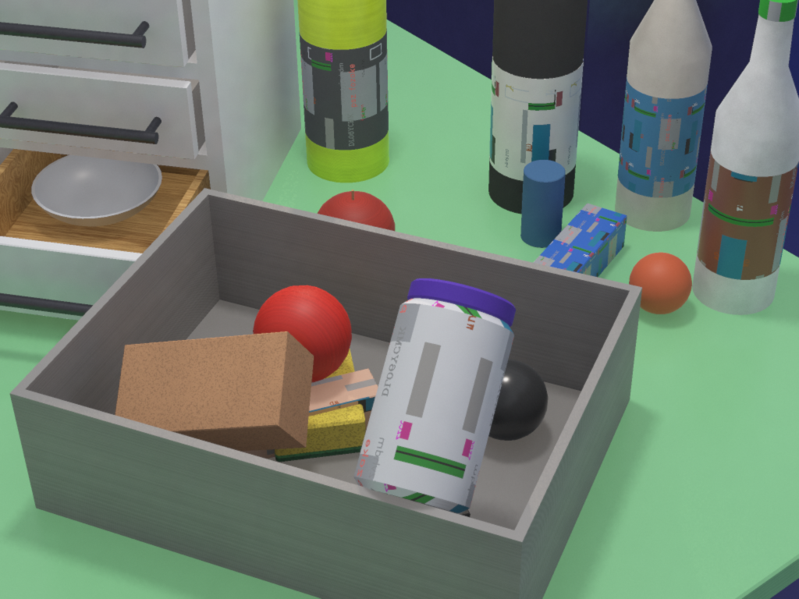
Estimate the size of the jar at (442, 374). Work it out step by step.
Physical size ≈ 15.1 cm
Edge pixels: (409, 499), (467, 285)
Apparent size = sqrt((467 - 409)^2 + (499 - 285)^2) = 222 px
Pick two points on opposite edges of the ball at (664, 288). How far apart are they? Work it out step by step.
Physical size ≈ 5.5 cm
Edge pixels: (648, 255), (675, 310)
Apparent size = sqrt((675 - 648)^2 + (310 - 255)^2) = 61 px
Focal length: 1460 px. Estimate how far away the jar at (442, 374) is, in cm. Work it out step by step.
Distance from the camera = focal length * physical size / apparent size = 1460 * 15.1 / 222 = 99.3 cm
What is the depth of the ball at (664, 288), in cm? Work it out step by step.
Distance from the camera = focal length * physical size / apparent size = 1460 * 5.5 / 61 = 131.6 cm
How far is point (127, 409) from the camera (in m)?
1.124
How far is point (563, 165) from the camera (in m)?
1.452
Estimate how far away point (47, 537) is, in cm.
113.0
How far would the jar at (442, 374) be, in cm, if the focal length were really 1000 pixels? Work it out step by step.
Distance from the camera = focal length * physical size / apparent size = 1000 * 15.1 / 222 = 68.0 cm
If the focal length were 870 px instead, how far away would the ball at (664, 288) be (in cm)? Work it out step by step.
Distance from the camera = focal length * physical size / apparent size = 870 * 5.5 / 61 = 78.4 cm
